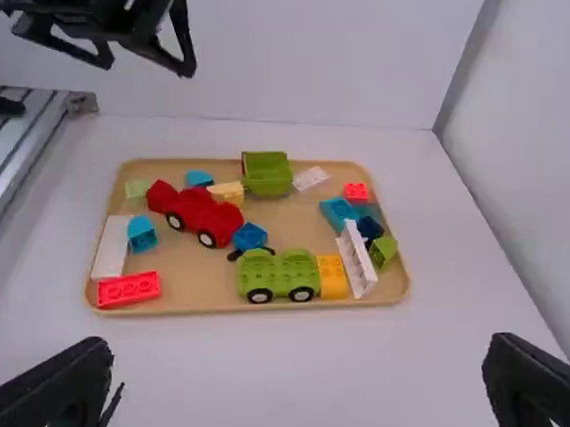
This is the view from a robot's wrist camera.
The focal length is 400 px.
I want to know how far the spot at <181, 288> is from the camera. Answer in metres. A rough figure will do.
~0.46 m.
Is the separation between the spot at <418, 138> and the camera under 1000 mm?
Yes.
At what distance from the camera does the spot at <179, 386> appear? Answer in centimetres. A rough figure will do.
~38 cm.
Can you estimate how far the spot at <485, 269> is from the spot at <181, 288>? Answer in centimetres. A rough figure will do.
~40 cm.
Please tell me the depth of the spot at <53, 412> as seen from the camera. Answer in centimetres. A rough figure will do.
~8 cm.
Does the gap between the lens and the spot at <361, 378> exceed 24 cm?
Yes.
